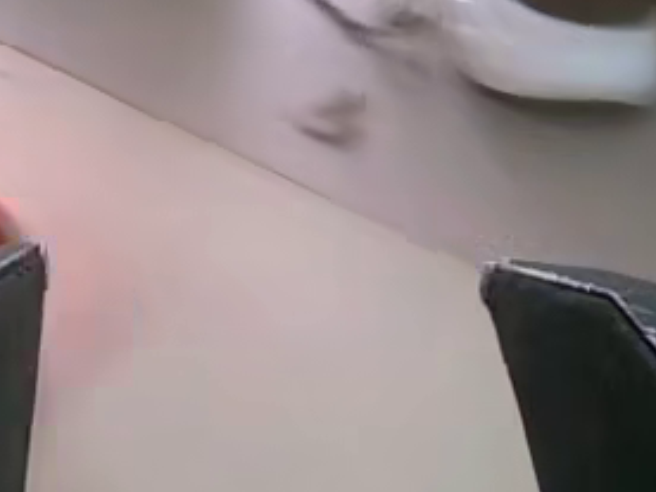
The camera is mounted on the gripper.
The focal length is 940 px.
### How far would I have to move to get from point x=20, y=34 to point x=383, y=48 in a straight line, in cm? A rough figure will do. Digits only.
13

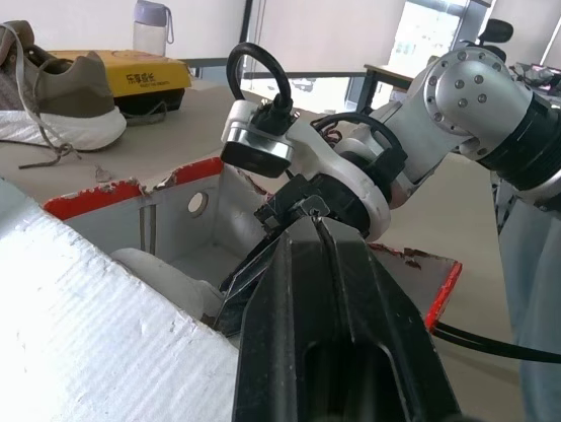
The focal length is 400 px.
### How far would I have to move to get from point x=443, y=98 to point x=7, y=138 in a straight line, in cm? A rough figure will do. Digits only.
44

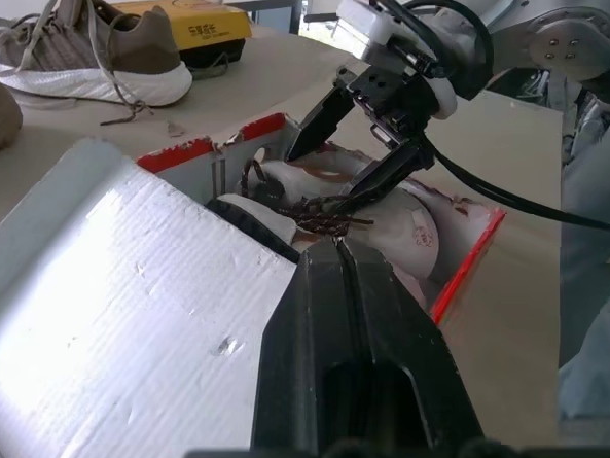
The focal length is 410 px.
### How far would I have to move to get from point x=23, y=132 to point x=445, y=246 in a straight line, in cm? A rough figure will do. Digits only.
40

